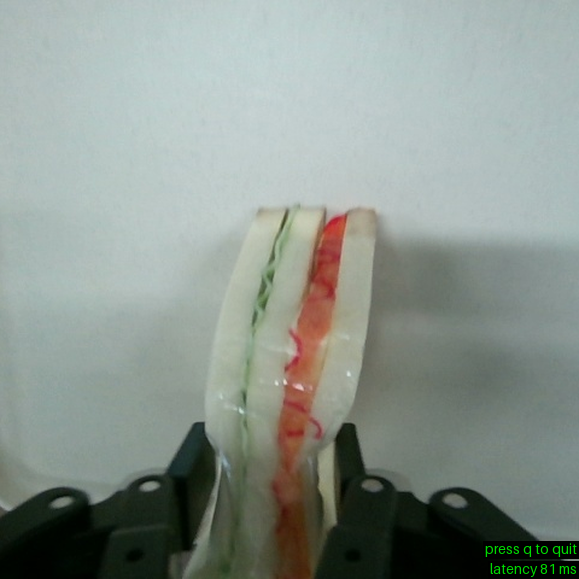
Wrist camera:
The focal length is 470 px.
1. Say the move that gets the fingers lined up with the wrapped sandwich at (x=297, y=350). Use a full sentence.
Aiming the tool tip at the wrapped sandwich at (x=297, y=350) without moving forward requires 0.8 centimeters right and 3.8 centimeters up.
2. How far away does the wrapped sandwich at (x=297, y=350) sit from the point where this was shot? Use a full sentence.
The picture puts the wrapped sandwich at (x=297, y=350) at a depth of 14.6 centimeters.
